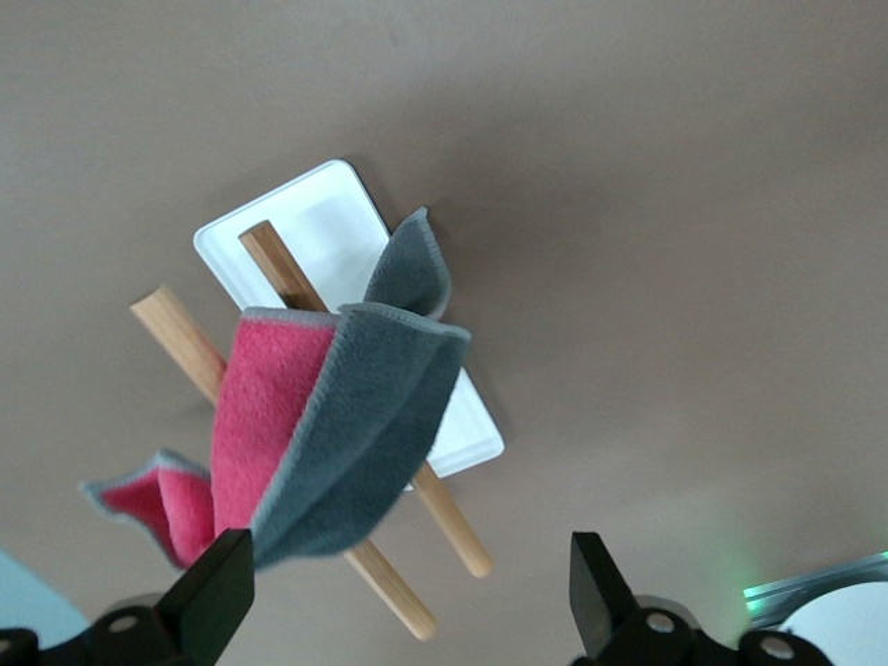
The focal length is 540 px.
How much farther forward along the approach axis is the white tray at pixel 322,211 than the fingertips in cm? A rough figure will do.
16
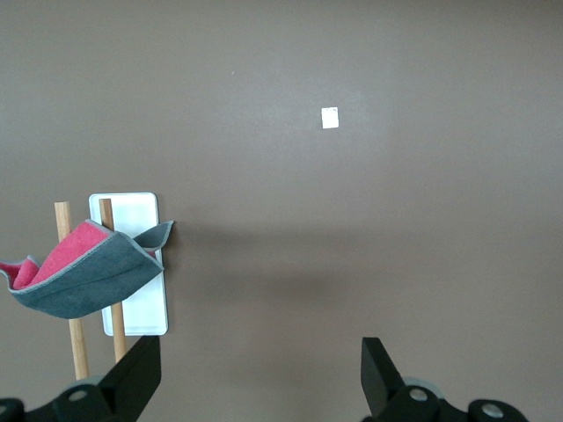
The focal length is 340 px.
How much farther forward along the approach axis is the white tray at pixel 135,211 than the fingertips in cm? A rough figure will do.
39
